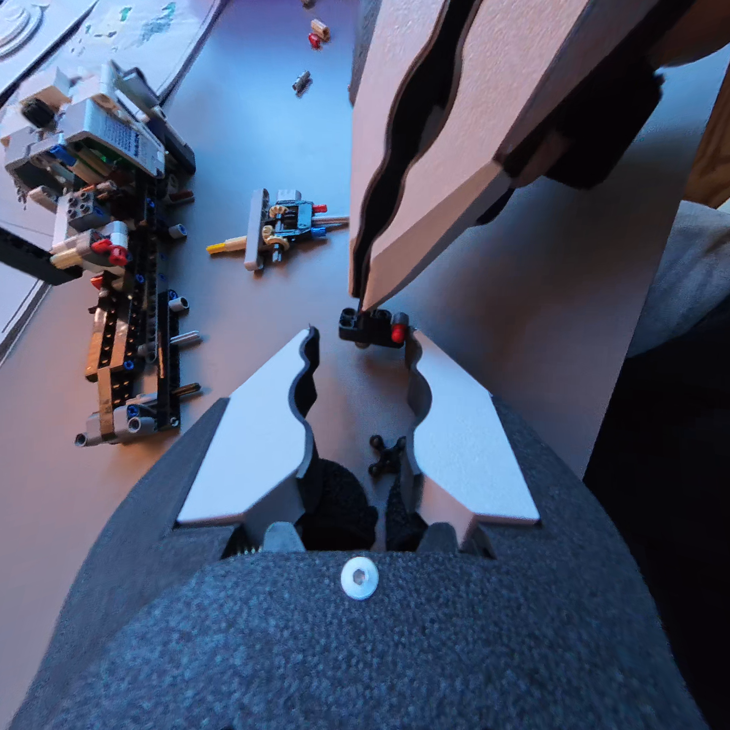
the small gear sub-assembly near [284, 225] observed depth (cm) = 17.8
the small black Lego assembly near [371, 326] vs the long half-built model near [118, 276] nearer camera = small black Lego assembly
the spot at pixel [510, 180] distance from lens (cm) = 8.6
Euclidean distance the long half-built model near [118, 276] to the grey table near [253, 99] (cm) = 16.8
deeper object, the grey table near [253, 99] vs the spot at pixel [338, 242] = grey table near [253, 99]
the spot at pixel [148, 444] distance to camera (cm) = 17.0
